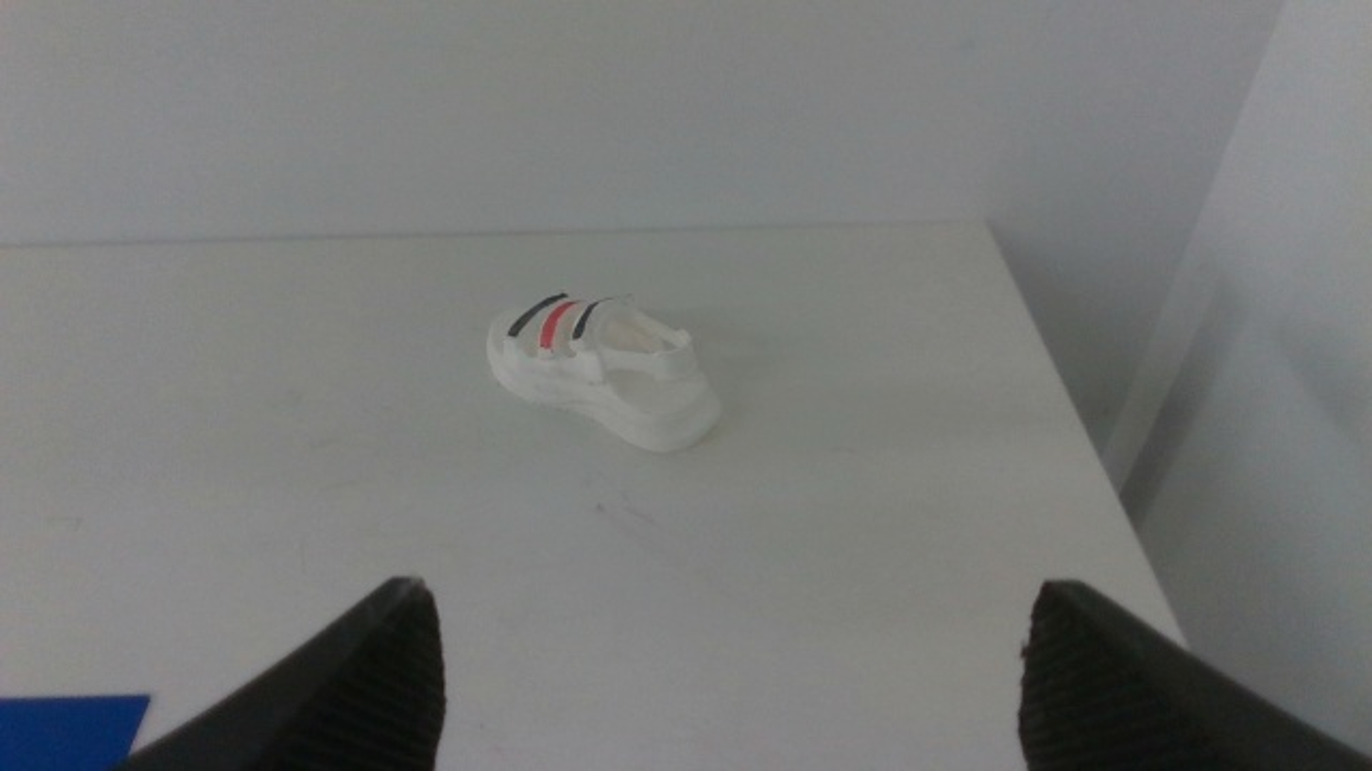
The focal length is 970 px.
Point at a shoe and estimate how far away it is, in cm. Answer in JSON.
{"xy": [605, 369], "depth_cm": 45.1}
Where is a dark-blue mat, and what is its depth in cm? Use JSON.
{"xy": [63, 720], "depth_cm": 36.0}
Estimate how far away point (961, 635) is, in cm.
38.5
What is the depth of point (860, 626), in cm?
38.9
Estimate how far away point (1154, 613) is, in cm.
39.5
